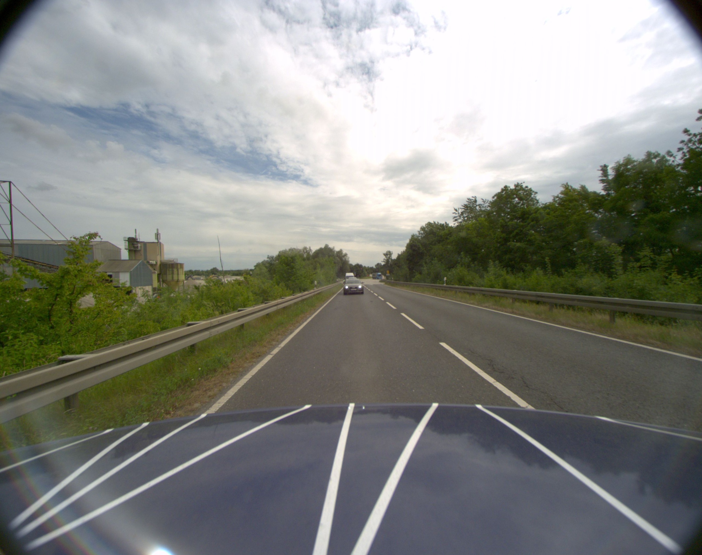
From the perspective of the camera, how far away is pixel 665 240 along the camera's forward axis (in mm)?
12012

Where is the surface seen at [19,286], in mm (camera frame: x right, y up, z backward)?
(-4688, -92, -3476)

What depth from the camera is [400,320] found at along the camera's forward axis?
911cm

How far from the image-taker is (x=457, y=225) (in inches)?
1503

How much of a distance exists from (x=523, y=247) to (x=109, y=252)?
90917 mm

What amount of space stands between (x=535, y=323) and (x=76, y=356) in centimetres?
1106

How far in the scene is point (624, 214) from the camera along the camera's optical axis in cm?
1540

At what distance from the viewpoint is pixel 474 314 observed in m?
9.92

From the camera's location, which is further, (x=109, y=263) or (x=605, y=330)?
(x=109, y=263)

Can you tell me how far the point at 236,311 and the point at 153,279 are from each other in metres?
92.1

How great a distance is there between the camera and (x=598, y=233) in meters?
17.2

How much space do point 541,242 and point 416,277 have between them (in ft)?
46.3

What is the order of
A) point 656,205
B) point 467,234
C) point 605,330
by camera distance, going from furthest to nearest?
1. point 467,234
2. point 656,205
3. point 605,330

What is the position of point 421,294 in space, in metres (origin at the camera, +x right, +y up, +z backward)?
(5.63, -1.19, -20.05)

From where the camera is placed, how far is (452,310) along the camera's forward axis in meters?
11.0

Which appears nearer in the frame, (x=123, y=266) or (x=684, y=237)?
(x=684, y=237)

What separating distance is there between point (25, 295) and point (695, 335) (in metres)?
12.9

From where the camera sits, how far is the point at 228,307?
31.1 ft

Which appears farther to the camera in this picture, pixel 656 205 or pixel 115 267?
pixel 115 267

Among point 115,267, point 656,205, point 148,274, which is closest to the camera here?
point 656,205

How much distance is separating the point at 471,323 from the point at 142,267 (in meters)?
85.9

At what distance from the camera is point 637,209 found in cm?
1415

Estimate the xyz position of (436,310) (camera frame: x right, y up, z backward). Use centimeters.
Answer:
(381, -139, -1113)
